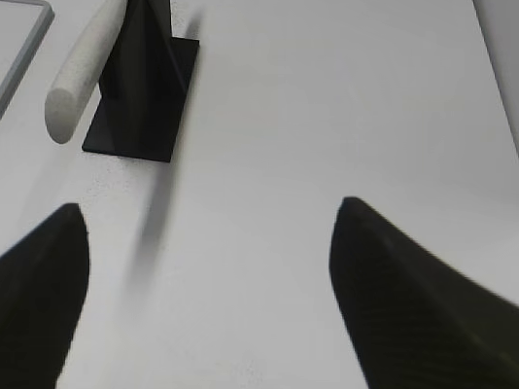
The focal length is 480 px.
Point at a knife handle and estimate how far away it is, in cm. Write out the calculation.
Position in the image: (76, 80)
Edge pixels: (70, 52), (102, 68)
Size in pixels = √((102 - 70)² + (68 - 52)²) = 36 px
True size ≈ 2.0 cm
Depth = focal length · true size / size in pixels = 480 · 2.0 / 36 = 26.7 cm
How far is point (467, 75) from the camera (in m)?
0.490
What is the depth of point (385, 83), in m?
0.479
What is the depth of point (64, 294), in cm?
9.9
